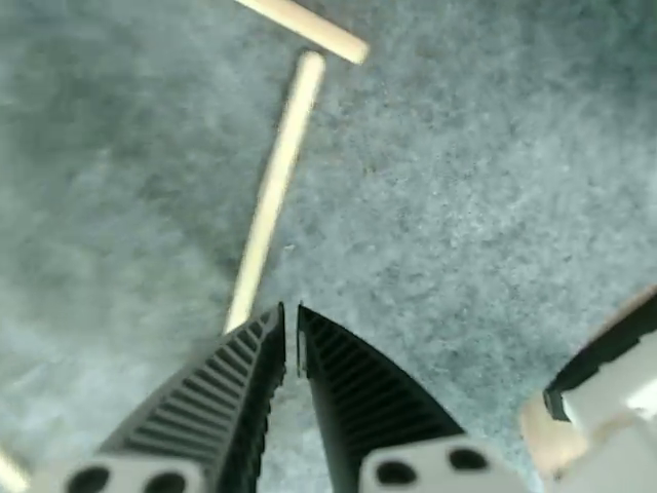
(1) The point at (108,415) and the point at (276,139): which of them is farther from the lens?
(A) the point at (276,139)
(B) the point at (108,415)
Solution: (B) the point at (108,415)
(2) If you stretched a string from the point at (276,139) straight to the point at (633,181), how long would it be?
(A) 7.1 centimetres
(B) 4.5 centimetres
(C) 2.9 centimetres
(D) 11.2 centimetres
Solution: (D) 11.2 centimetres
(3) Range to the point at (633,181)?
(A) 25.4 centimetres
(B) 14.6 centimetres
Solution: (B) 14.6 centimetres
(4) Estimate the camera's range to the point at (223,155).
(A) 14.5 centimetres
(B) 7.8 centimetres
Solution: (A) 14.5 centimetres
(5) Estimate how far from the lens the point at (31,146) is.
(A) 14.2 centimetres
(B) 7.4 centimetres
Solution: (A) 14.2 centimetres
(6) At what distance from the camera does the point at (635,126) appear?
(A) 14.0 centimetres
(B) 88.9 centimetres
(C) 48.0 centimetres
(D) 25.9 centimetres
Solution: (A) 14.0 centimetres
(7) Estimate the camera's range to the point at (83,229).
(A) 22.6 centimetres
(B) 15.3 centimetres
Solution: (B) 15.3 centimetres
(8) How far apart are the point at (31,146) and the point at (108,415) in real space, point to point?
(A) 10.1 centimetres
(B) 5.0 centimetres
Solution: (A) 10.1 centimetres
